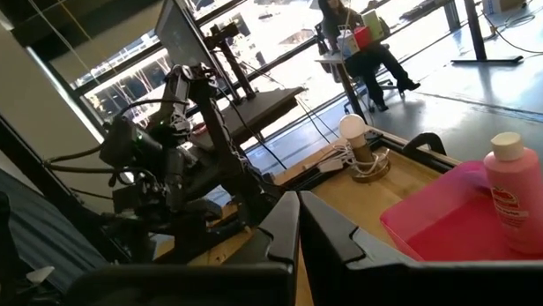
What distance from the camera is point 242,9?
328.5 centimetres

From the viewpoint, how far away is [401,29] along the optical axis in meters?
2.294

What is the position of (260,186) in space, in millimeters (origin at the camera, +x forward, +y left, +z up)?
(747, 28, -87)

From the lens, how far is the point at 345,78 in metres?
2.553

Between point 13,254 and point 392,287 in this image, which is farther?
point 13,254

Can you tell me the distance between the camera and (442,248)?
421 mm

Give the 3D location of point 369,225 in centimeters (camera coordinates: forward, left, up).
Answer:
(53.7, -18.7, -13.7)

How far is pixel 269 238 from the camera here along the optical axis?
67mm

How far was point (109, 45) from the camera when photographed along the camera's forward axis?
3.274 metres

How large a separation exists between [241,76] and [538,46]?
2.801 meters

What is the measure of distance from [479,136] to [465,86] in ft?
2.990

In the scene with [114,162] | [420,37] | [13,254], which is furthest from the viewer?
[420,37]

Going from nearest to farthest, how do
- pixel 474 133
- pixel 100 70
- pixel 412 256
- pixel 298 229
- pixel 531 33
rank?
pixel 298 229
pixel 412 256
pixel 474 133
pixel 531 33
pixel 100 70

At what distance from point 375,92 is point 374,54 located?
38.4 centimetres

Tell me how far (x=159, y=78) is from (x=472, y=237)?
3641 millimetres

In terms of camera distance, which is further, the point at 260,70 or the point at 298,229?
the point at 260,70

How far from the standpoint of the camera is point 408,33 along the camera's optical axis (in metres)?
3.586

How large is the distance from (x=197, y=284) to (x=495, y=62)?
139.69 inches

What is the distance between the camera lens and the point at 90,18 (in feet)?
10.307

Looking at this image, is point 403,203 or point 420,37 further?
point 420,37

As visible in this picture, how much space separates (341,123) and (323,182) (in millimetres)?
180

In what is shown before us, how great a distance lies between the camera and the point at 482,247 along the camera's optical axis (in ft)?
1.292

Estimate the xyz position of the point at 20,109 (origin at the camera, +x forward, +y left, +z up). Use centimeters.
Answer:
(303.2, 265.8, 45.8)
